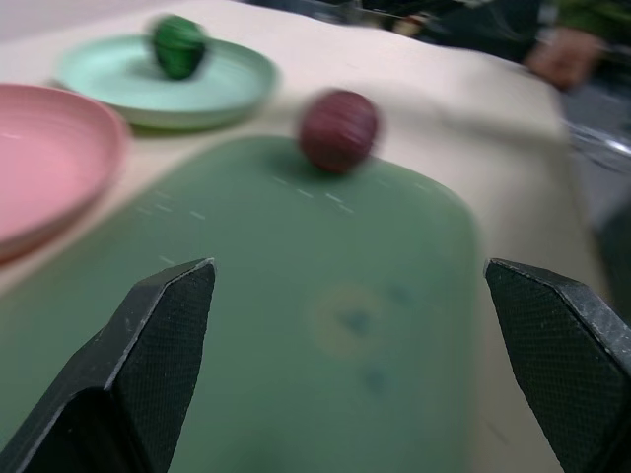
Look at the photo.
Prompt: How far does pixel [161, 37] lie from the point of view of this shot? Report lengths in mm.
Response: I'd say 356 millimeters.

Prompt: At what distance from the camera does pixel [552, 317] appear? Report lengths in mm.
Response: Depth: 73 millimeters.

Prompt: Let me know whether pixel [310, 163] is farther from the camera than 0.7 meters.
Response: No

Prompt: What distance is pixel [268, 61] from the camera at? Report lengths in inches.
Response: Looks like 15.7 inches.

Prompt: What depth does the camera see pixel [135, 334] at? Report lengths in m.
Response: That's 0.063 meters.

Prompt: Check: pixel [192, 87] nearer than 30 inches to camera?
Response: Yes

